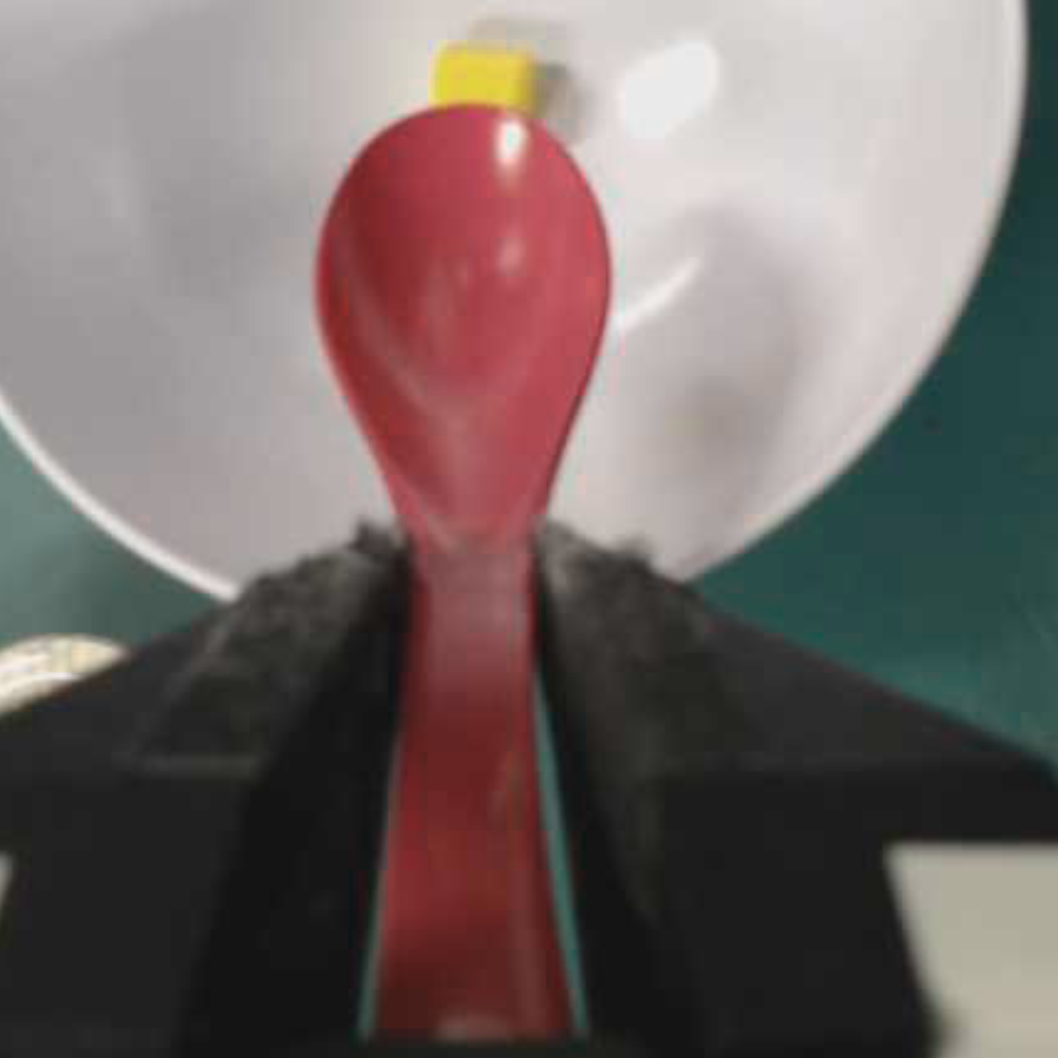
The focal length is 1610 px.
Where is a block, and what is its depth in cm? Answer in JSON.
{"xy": [488, 77], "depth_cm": 24.9}
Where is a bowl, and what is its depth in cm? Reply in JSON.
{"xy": [114, 206], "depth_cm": 24.1}
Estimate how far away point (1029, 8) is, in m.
0.263
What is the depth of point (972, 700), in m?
0.262
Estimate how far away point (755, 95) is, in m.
0.252
